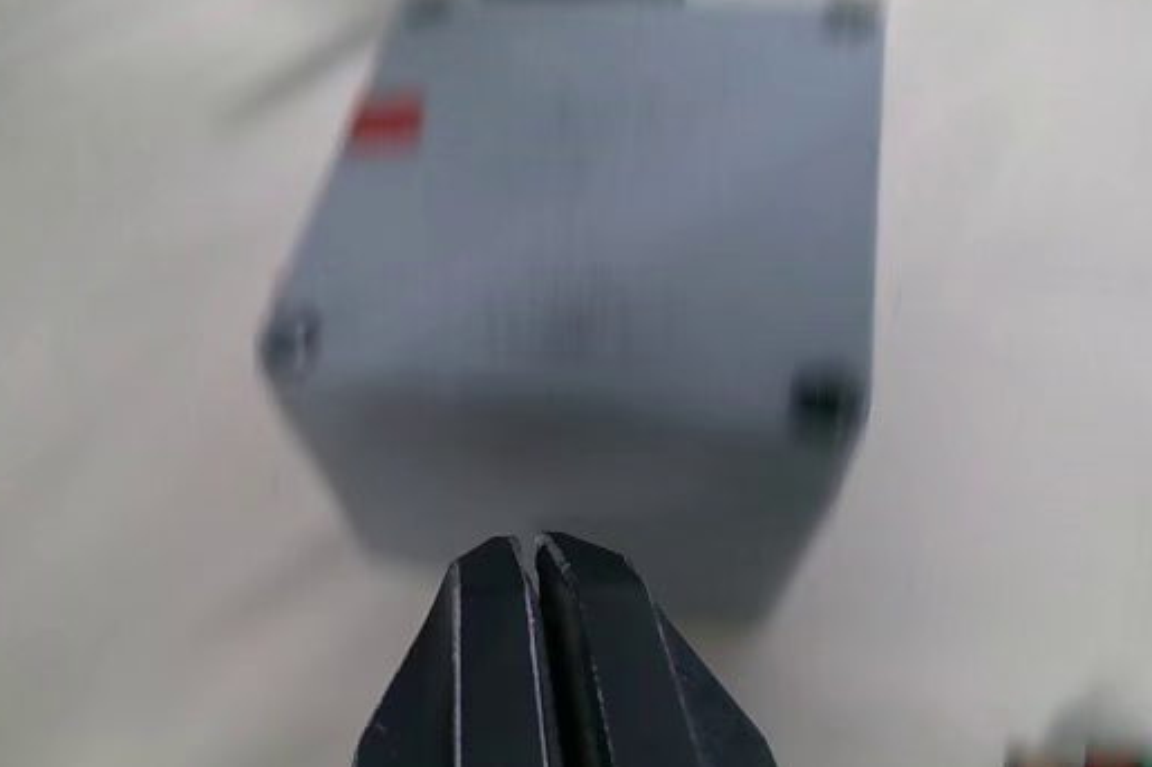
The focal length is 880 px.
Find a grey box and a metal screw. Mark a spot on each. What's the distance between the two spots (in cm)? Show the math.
Grey box: pixel (573, 305), depth ≈ 10.3 cm
Metal screw: pixel (296, 332), depth ≈ 10.8 cm
Offset in the image plane ≈ 3.4 cm
Depth offset = 10.8 - 10.3 = 0.5 cm
Straight-line distance = √(offset in the image plane² + depth offset²) = √(3.4² + 0.5²) = 3.4 cm
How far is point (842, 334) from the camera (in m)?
0.096
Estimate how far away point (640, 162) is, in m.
0.113
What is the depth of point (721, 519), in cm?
11.0
